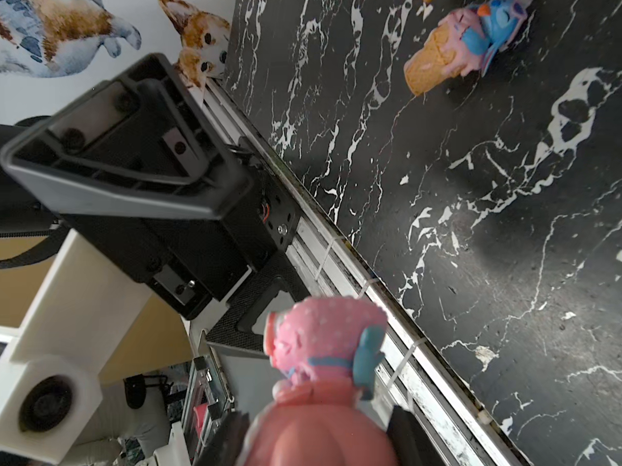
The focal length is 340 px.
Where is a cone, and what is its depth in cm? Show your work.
Position in the image: (423, 69)
Edge pixels: (405, 73), (451, 49)
Apparent size = sqrt((451 - 405)^2 + (73 - 49)^2) = 52 px
Physical size ≈ 3.4 cm
Depth = focal length * physical size / apparent size = 340 * 3.4 / 52 = 22.2 cm
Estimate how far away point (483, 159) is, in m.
0.24
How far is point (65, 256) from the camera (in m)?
0.14
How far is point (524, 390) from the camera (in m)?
0.23
